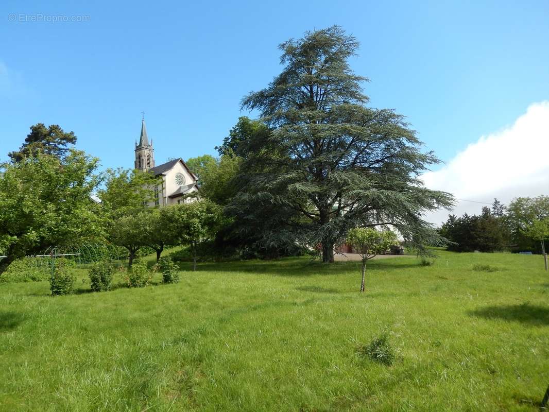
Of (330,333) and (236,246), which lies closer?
(330,333)

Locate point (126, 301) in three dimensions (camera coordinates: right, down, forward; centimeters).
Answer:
(-439, 283, 993)

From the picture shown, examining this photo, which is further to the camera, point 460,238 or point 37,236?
point 460,238

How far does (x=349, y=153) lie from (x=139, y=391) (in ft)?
57.2

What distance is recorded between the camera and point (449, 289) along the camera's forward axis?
10.7 meters

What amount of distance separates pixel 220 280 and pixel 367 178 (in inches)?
414

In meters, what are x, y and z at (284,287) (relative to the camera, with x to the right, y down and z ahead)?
(0.35, 2.83, 11.66)

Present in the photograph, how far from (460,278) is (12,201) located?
48.3ft

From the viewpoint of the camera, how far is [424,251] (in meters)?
18.4

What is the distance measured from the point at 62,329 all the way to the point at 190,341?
3318mm

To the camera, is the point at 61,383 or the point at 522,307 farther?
the point at 522,307

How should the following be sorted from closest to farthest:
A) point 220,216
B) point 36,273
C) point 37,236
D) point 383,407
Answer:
point 383,407, point 37,236, point 36,273, point 220,216

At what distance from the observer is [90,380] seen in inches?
177

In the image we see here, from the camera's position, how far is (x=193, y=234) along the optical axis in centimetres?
1847

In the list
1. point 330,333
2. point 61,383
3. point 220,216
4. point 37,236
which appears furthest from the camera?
point 220,216

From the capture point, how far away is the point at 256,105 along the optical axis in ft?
73.3

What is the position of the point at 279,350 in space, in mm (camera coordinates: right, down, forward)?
(84, 2255, 5188)

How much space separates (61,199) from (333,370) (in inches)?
265

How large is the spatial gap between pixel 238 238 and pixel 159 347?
68.7 feet

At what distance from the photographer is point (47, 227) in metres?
6.88

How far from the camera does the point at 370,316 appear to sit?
261 inches

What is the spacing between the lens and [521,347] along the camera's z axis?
4.74 meters

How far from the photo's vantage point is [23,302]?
9383mm
